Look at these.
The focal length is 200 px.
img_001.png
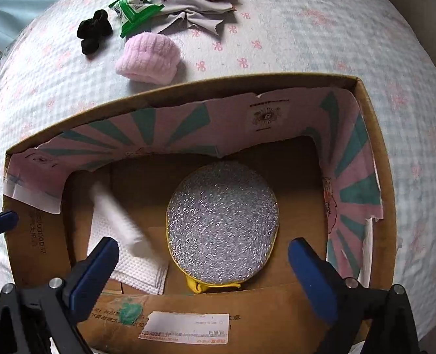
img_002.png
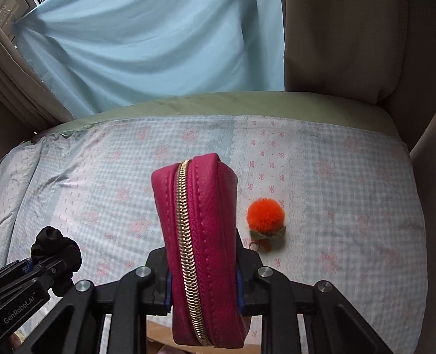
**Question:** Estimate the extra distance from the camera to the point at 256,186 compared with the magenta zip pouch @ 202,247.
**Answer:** 0.362 meters

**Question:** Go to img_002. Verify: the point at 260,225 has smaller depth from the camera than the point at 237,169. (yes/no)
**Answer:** Yes

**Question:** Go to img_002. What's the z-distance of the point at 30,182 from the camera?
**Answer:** 0.666 meters

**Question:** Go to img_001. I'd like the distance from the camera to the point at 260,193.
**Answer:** 0.168 meters

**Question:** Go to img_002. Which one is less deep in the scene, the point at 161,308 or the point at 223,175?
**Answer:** The point at 161,308

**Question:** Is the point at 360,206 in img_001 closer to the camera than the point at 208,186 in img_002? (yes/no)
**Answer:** No

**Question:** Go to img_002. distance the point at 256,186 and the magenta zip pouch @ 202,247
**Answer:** 0.374 meters

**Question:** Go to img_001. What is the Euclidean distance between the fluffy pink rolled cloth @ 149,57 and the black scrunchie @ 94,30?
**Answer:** 0.154 meters

